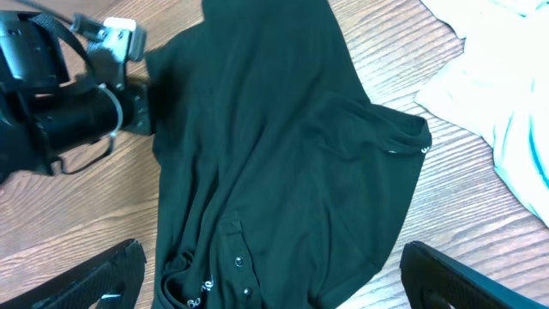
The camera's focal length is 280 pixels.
- The gripper tips — how far from the black garment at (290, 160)?
- 24.7 cm
- My fingers need to get to the cloth at (486, 93). Left or right, up or down, forward or back, by how much each?
- 23.1 cm right, 0.7 cm up, 22.8 cm forward
